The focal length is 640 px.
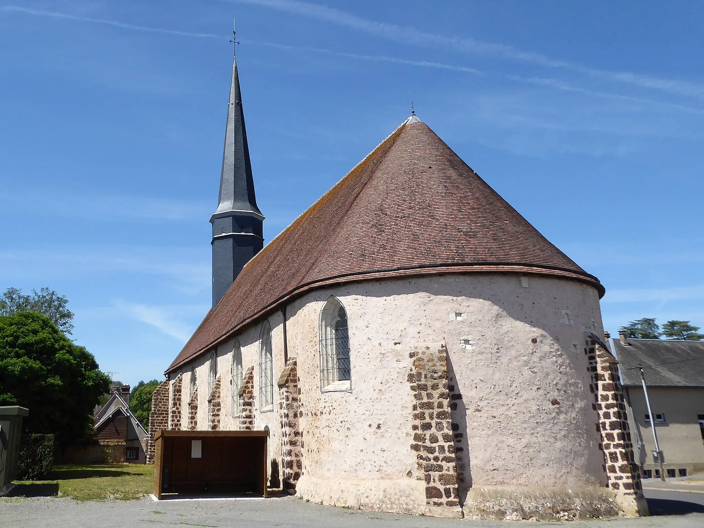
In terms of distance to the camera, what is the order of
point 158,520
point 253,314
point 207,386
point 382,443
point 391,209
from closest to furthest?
point 158,520, point 382,443, point 391,209, point 253,314, point 207,386

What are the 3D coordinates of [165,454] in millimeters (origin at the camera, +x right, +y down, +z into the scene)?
(-4611, 4721, 15742)

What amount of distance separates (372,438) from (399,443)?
640mm

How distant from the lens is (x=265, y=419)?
17.7 meters

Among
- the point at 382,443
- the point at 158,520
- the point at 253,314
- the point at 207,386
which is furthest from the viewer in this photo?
the point at 207,386

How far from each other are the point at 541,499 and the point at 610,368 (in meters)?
3.33

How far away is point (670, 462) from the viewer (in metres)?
27.3

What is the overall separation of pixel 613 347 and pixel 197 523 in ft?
78.8

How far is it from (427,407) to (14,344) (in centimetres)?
2017

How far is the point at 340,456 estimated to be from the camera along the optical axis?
13711 mm

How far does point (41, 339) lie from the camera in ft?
86.7

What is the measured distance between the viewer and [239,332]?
20.2 m

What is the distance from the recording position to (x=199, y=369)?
26.1 m

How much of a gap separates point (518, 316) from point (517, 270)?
0.99 m

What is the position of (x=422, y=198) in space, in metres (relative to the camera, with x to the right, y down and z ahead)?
(1.75, -1.61, 15.65)

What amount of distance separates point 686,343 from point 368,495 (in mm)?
26146

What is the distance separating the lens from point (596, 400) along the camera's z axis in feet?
45.8

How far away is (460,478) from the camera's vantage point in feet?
41.5

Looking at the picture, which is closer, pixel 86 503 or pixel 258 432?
pixel 86 503

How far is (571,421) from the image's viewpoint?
13.4 meters

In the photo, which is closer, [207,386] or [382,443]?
[382,443]

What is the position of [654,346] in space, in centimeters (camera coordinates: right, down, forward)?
(1513, 413, 3177)

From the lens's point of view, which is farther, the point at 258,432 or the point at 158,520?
the point at 258,432
